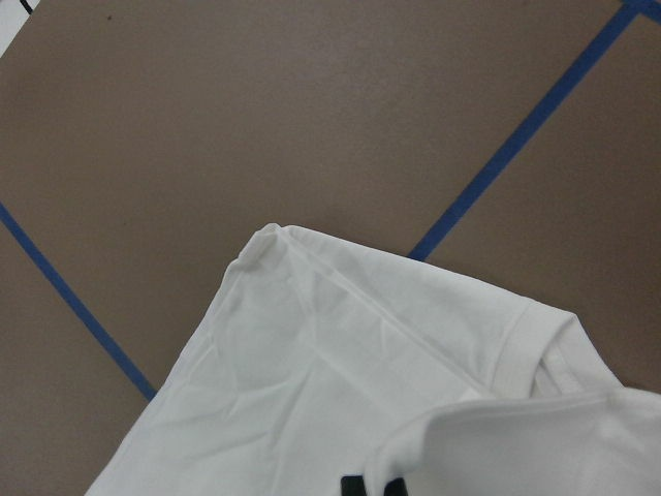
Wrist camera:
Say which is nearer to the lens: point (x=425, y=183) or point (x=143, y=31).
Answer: point (x=425, y=183)
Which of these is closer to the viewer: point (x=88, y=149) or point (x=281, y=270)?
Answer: point (x=281, y=270)
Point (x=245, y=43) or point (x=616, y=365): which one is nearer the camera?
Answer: point (x=616, y=365)
